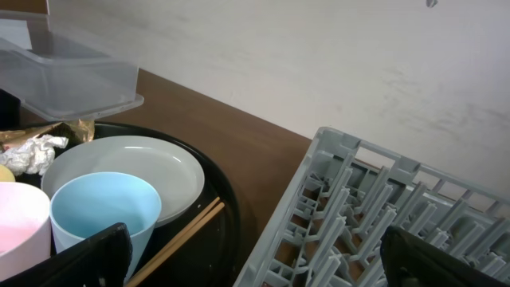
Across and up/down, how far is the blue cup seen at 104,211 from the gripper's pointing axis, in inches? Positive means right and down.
[-5.3, 3.3]
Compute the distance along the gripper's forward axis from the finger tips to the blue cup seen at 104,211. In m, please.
0.114
